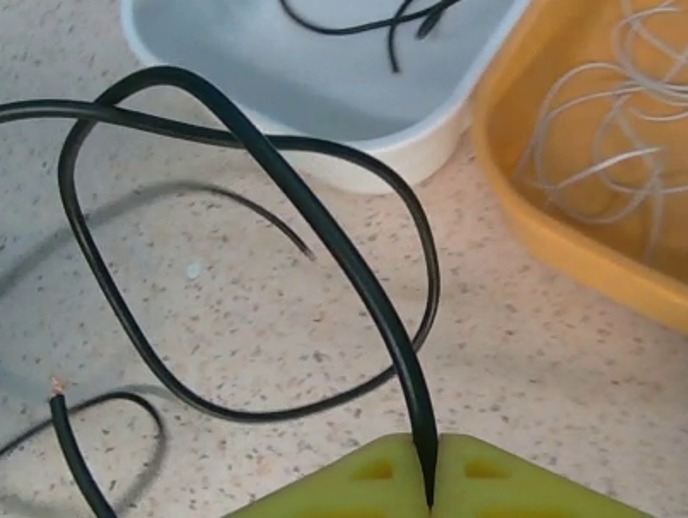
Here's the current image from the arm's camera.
What distance separates the point at x=367, y=428 from the camera? Answer: 10.8 inches
distance camera the point at x=550, y=229 Answer: 8.7 inches
distance camera the point at x=137, y=253 Answer: 12.7 inches
How do the point at x=84, y=35 and the point at x=642, y=41 compare, which is closer to the camera? Answer: the point at x=642, y=41
Calculate the distance from the point at x=67, y=24 to the point at x=137, y=253. Answer: 6.0 inches
